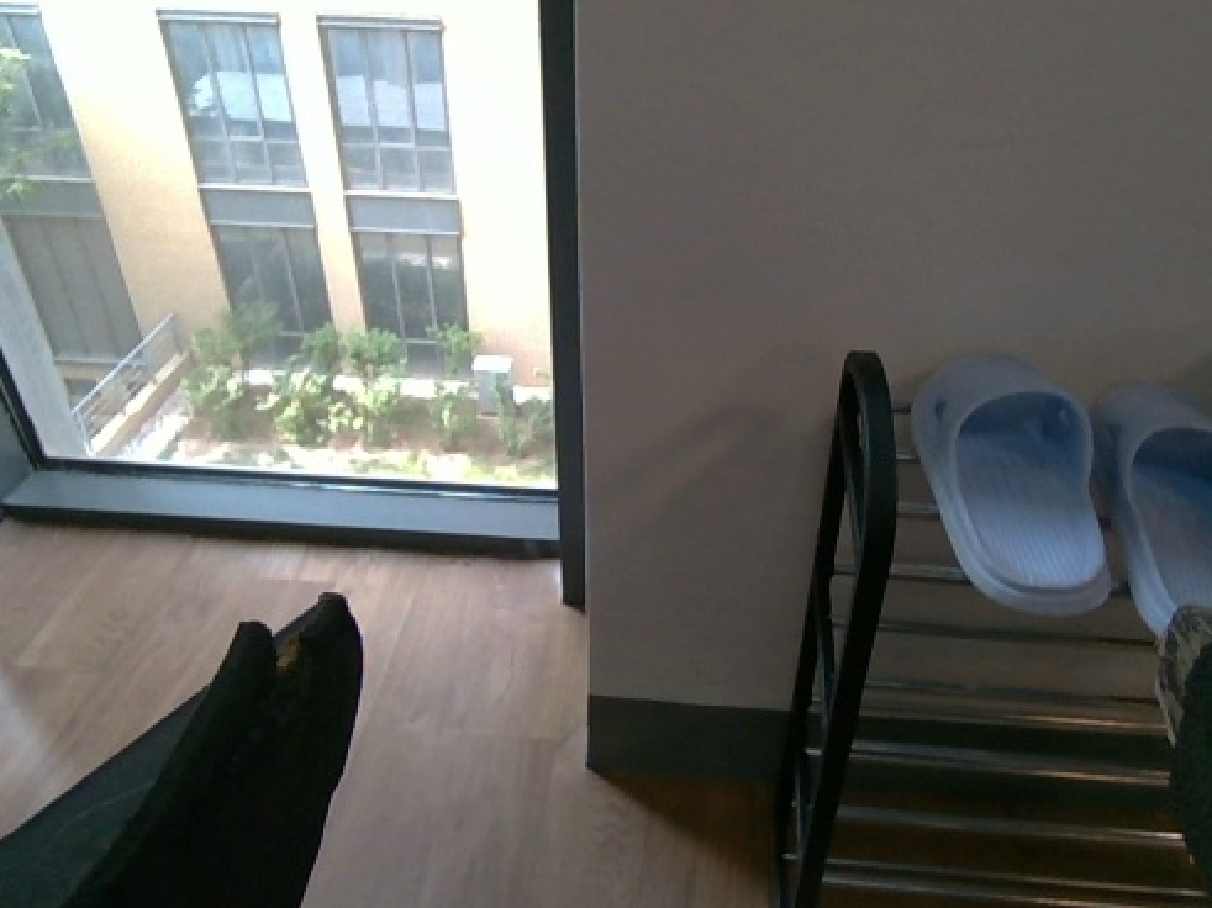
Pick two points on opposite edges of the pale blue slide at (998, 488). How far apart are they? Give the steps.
True size ≈ 8.7 cm
Endpoints: (934, 497), (1090, 476)
Size in pixels = √((1090 − 934)² + (497 − 476)²) = 157 px
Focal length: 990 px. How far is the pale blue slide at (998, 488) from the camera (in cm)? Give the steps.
Depth = focal length × true size ÷ size in pixels = 990 × 8.7 ÷ 157 = 54.9 cm
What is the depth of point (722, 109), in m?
0.548
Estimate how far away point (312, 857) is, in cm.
8.8
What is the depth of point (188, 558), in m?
1.282
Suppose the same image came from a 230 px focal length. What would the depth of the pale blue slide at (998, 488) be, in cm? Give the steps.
Depth = focal length × true size ÷ size in pixels = 230 × 8.7 ÷ 157 = 12.7 cm
